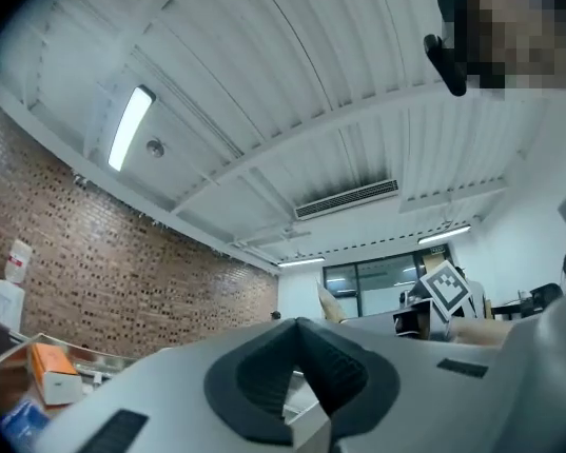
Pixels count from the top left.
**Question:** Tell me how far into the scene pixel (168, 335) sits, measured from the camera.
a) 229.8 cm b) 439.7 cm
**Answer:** a) 229.8 cm

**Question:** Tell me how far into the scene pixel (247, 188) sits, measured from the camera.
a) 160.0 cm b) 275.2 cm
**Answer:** b) 275.2 cm

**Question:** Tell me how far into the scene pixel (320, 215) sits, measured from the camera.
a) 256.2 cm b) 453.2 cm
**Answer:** a) 256.2 cm

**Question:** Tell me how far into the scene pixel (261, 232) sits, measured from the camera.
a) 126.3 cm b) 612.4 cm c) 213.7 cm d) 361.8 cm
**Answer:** d) 361.8 cm

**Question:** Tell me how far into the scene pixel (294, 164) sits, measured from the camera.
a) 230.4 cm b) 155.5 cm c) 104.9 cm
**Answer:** a) 230.4 cm

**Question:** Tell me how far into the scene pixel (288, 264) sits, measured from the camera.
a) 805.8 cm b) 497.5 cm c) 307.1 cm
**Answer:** b) 497.5 cm

